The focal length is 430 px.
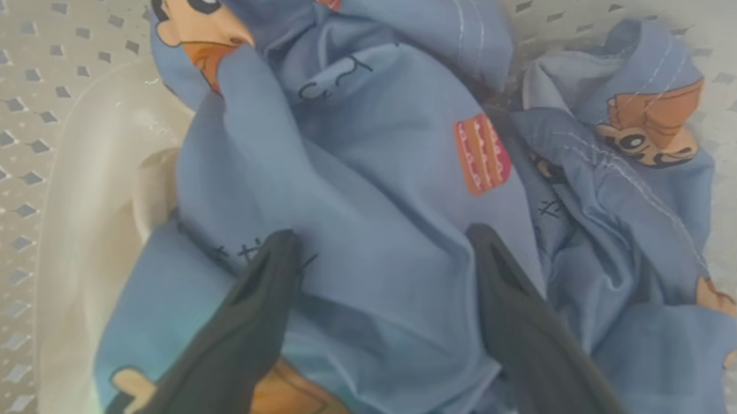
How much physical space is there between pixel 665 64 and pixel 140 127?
21.3 centimetres

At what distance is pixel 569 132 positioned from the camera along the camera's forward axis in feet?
0.480

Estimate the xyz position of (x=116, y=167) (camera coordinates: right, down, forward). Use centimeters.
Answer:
(-11.3, -1.8, 19.9)

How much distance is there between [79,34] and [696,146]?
24.8 cm

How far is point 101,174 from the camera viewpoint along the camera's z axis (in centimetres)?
19.9

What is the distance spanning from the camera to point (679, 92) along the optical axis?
141mm

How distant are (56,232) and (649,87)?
0.248 metres

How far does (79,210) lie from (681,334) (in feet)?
0.790

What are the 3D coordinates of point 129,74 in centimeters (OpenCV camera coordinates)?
(-10.7, -5.9, 19.5)

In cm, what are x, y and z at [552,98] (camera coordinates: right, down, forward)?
(6.7, -4.0, 15.3)

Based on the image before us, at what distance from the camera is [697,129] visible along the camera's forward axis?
0.498 ft

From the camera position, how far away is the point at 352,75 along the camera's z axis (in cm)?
12.5

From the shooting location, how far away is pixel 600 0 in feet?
0.461

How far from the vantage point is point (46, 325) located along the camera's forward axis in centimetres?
19.4

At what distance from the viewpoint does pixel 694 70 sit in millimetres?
138

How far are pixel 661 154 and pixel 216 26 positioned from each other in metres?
0.159

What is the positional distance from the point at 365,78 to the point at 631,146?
4.14 inches

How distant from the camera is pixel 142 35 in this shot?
0.191 metres
